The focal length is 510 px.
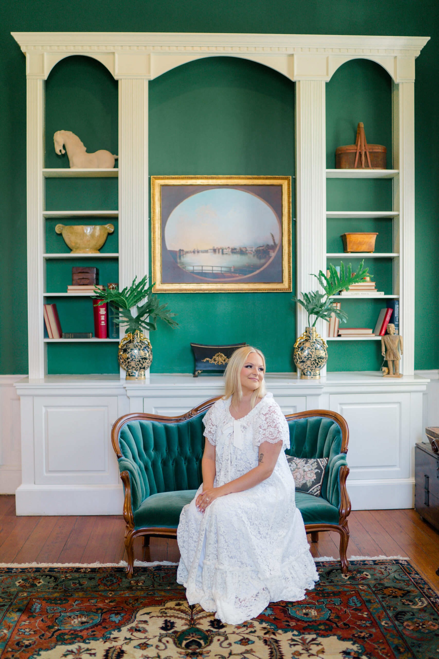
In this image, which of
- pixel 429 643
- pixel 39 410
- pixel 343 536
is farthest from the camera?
pixel 39 410

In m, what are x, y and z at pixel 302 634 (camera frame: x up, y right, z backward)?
(-1.36, 0.37, -2.26)

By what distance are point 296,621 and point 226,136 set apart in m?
3.50

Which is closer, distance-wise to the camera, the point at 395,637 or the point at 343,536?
the point at 395,637

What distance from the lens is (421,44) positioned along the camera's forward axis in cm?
398

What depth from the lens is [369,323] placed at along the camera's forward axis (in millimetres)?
4320

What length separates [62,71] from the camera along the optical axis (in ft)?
13.6

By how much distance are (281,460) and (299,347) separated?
4.43ft

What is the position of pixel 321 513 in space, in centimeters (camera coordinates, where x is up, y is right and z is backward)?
(-102, 57, -280)

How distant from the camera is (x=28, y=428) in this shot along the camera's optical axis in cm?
377

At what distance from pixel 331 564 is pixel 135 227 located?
274 cm

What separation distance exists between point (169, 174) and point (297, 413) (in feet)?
7.35

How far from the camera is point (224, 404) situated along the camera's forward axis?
284cm

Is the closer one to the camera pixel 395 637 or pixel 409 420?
pixel 395 637

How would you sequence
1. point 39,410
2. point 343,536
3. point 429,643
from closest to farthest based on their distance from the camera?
point 429,643 → point 343,536 → point 39,410

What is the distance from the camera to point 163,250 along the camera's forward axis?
4.16m

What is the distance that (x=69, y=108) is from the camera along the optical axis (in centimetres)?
416

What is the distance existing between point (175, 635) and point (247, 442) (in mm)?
938

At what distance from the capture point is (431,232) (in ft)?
14.1

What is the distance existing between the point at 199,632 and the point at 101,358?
7.92ft

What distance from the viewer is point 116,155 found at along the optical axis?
4.13 meters

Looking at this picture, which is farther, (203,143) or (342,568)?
(203,143)

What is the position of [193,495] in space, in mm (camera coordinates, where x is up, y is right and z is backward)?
(-986, -156, -2996)
